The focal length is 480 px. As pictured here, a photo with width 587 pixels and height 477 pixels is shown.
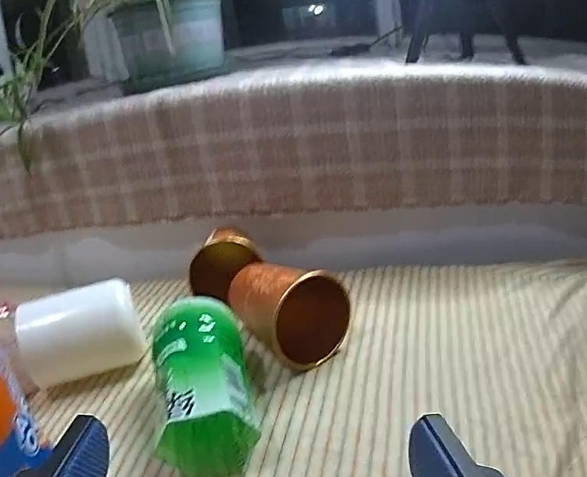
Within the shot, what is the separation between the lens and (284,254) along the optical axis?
0.49m

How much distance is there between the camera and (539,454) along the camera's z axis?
0.24m

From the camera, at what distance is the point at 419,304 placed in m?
0.40

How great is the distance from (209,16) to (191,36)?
0.124ft

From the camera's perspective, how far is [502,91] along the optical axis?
394 millimetres

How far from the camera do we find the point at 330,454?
266mm

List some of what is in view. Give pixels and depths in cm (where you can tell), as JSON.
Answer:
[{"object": "green cup", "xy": [201, 391], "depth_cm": 25.1}, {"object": "potted plant", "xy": [167, 27]}, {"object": "checked-cloth ledge", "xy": [291, 143], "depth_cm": 44.0}]

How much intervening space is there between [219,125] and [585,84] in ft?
1.16

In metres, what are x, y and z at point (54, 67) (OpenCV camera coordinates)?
(-0.573, -0.438, 1.018)

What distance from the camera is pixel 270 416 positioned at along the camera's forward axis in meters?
0.30

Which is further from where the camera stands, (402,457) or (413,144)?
(413,144)

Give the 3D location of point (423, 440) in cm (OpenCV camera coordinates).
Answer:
(3.0, 4.5, 9.9)

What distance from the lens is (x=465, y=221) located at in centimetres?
45.4

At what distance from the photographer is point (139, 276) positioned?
1.726ft

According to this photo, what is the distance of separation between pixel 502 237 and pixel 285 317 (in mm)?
244

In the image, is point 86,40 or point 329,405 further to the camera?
point 86,40

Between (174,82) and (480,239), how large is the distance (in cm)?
36.6

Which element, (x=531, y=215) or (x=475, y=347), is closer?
(x=475, y=347)
